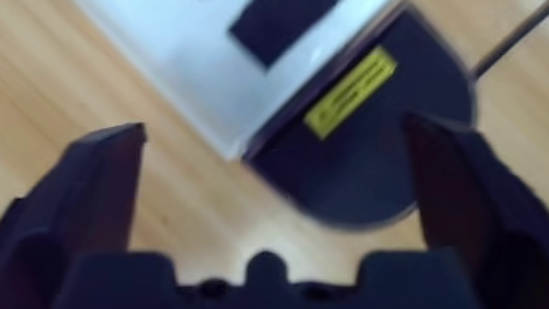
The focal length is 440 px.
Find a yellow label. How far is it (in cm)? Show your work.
Location: (351, 93)
Opposite edges: (311, 131), (390, 54)
Apparent size = √((390 − 311)² + (131 − 54)²) = 110 px
True size ≈ 4.9 cm
Depth = focal length × true size ÷ apparent size = 440 × 4.9 ÷ 110 = 19.6 cm
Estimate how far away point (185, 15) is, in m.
0.147
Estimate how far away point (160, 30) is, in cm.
15.5
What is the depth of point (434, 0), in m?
0.369
